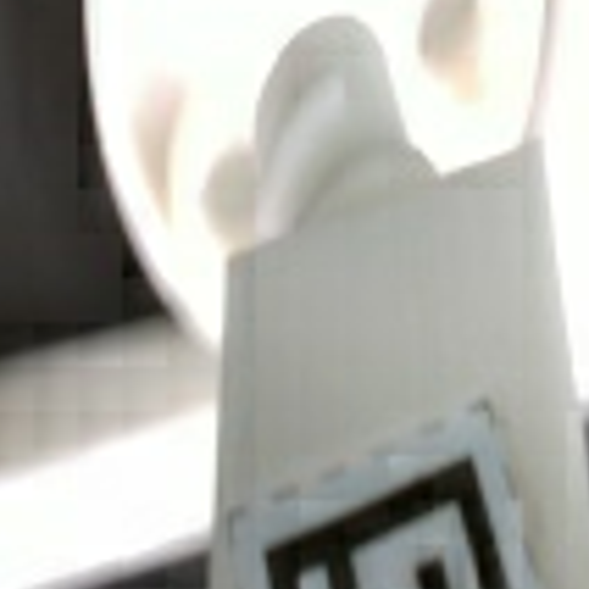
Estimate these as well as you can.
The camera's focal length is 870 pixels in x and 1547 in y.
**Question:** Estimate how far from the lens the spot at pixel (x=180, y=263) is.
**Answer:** The camera is 20.2 centimetres from the spot at pixel (x=180, y=263).

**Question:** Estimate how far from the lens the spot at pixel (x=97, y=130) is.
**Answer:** The camera is 21.7 centimetres from the spot at pixel (x=97, y=130).

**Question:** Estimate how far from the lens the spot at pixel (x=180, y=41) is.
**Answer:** The camera is 20.6 centimetres from the spot at pixel (x=180, y=41).

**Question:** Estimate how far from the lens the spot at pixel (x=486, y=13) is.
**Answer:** The camera is 19.9 centimetres from the spot at pixel (x=486, y=13).

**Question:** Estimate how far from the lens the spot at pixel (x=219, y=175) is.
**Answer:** The camera is 21.5 centimetres from the spot at pixel (x=219, y=175).

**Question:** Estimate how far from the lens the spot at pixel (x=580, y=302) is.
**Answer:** The camera is 22.5 centimetres from the spot at pixel (x=580, y=302).

